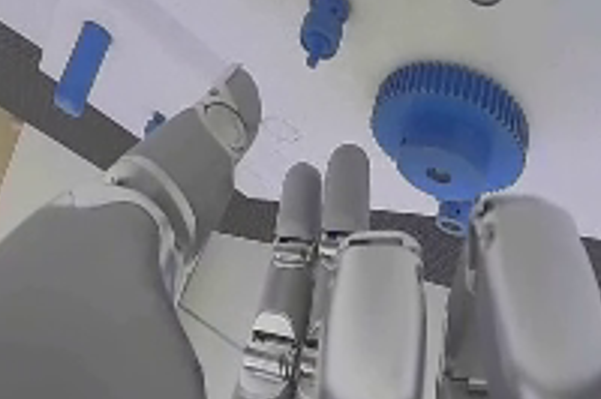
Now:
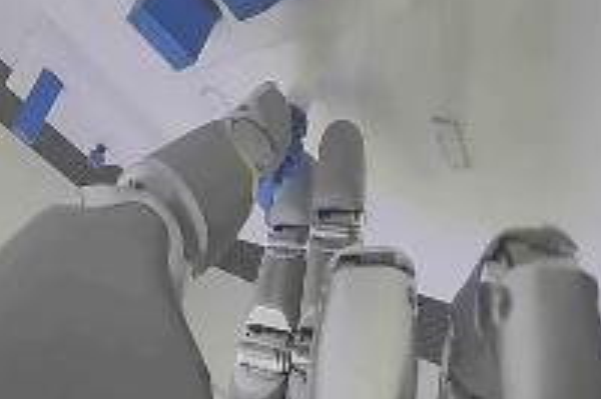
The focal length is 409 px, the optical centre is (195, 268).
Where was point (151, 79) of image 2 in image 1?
[225, 0]
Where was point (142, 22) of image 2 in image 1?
out of view
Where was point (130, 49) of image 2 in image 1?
out of view
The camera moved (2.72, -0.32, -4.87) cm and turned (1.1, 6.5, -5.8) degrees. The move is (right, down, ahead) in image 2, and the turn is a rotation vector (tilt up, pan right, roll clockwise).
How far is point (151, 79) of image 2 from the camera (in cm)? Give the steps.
In image 1: (225, 0)
Lens distortion: too large to triangulate
Estimated depth: about 19.1 cm
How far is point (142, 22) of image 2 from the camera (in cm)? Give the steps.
In image 1: out of view, so can't triangulate
Estimated depth: about 10.9 cm
